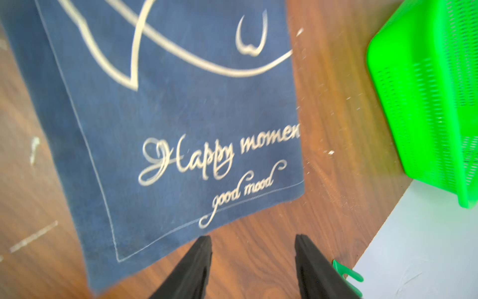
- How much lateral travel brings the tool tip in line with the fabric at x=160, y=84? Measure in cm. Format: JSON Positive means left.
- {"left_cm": 7.0}
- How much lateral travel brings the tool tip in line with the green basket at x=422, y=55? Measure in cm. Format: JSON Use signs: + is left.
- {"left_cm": -22.9}
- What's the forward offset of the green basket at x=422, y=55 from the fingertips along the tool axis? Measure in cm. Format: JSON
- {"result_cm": 17.9}
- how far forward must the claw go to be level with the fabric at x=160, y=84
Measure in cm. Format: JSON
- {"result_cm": 8.7}
